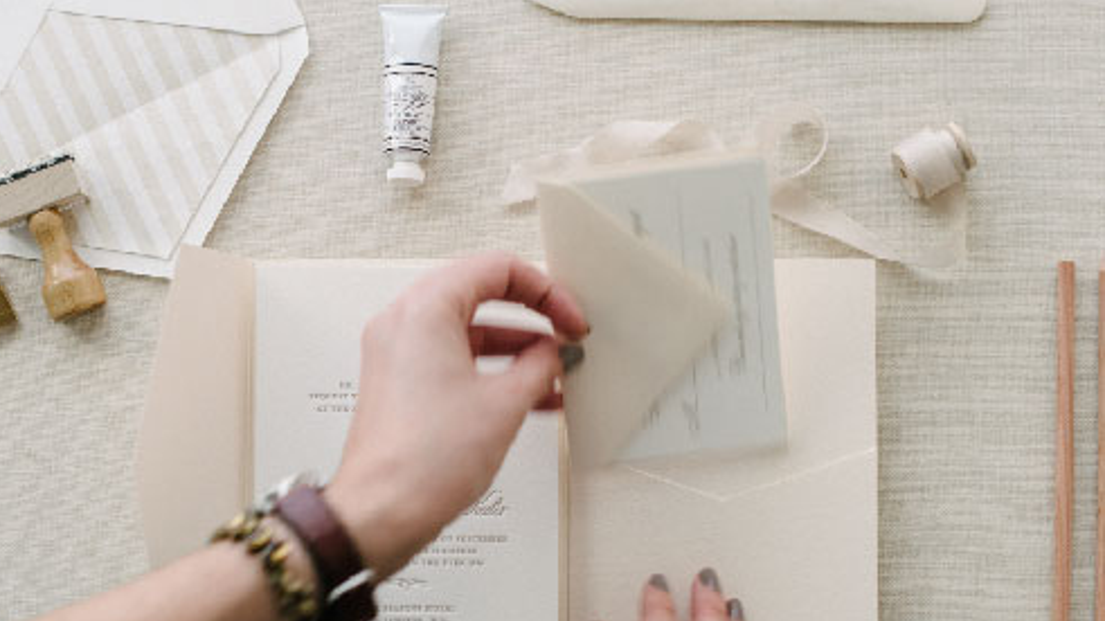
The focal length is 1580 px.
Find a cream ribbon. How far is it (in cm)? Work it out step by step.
Location: (791, 194)
Opposite edges: (511, 167), (962, 199)
Size in pixels = √((962 - 511)² + (199 - 167)²) = 452 px
True size ≈ 19.2 cm
Distance from the camera = focal length × true size / size in pixels = 1580 × 19.2 / 452 = 67.1 cm
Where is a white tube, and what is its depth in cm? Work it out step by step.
Location: (410, 86)
Opposite edges: (406, 183), (412, 7)
Size in pixels = √((412 - 406)² + (183 - 7)²) = 176 px
True size ≈ 7.5 cm
Distance from the camera = focal length × true size / size in pixels = 1580 × 7.5 / 176 = 67.3 cm
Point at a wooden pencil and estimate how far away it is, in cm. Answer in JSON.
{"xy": [1063, 455], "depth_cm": 66.3}
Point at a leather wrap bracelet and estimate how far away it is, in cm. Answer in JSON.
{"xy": [327, 561], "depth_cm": 53.9}
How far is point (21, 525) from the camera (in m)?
0.687
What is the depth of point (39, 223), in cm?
67.9
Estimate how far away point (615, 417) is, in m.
0.638
